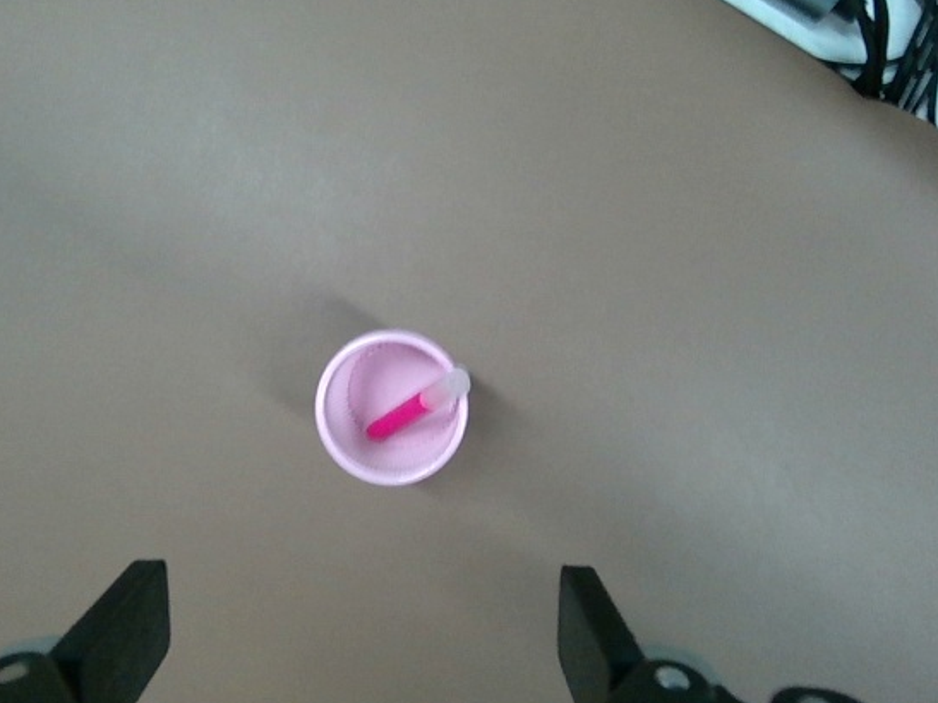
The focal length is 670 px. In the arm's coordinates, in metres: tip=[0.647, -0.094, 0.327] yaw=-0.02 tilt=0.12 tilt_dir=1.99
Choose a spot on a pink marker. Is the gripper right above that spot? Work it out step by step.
Pink marker: at (448, 388)
Where the gripper would land: (411, 460)
Offset right in the picture ~ 0.023 m
Offset up in the picture ~ 0.045 m
Picture right, in the arm's axes = (cos(yaw), sin(yaw)) = (cos(-0.02), sin(-0.02)) = (1.000, -0.020)
Picture up, in the arm's axes = (-sin(yaw), cos(yaw)) = (0.020, 1.000)
Move = offset right * picture right + offset up * picture up = 0.023 * (1.000, -0.020) + 0.045 * (0.020, 1.000) = (0.024, 0.045) m
Goal = tip + move = (0.647, -0.094) + (0.024, 0.045) = (0.671, -0.049) m
Distance to move = sqrt(0.024**2 + 0.045**2) = 0.051 m
Lined up (within 0.02 m)? 0.051 >= 0.02, so no
